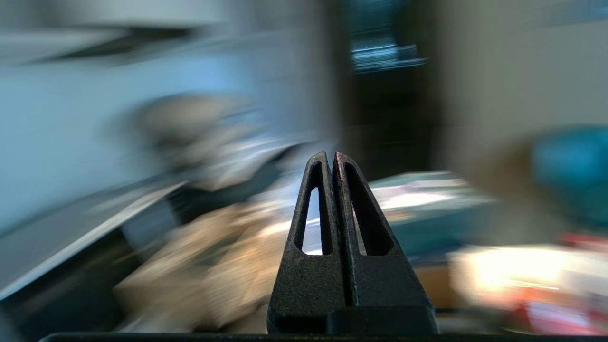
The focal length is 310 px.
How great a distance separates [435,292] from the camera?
631 millimetres
